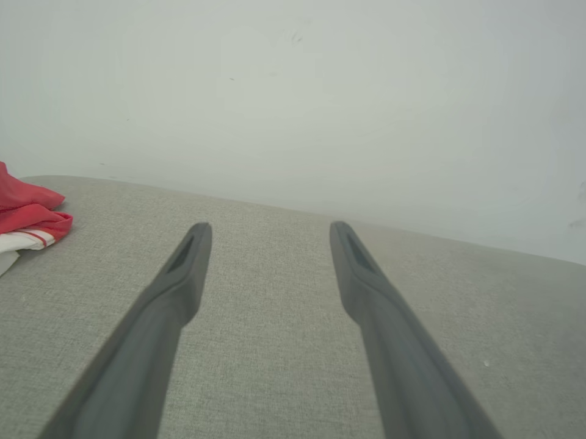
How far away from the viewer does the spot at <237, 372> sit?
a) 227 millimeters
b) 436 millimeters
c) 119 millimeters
a
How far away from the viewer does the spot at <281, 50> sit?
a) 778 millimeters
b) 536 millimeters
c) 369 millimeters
b
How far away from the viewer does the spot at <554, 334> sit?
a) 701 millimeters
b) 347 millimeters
b
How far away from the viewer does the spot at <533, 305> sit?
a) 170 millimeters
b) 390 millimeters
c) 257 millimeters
b
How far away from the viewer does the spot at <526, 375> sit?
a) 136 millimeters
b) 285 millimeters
b
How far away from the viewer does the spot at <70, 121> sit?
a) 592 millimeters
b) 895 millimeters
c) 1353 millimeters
a
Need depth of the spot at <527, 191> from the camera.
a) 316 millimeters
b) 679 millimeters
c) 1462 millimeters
b
